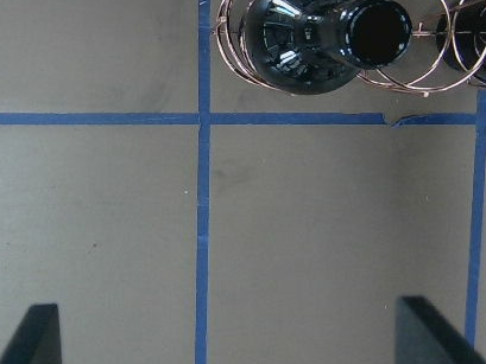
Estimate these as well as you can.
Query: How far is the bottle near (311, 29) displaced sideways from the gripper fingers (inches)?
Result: Right: 2.0 inches
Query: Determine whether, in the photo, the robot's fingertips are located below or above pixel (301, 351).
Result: Above
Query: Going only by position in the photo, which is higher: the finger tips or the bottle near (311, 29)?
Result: The bottle near (311, 29)
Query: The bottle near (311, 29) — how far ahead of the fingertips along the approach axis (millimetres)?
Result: Approximately 115 millimetres
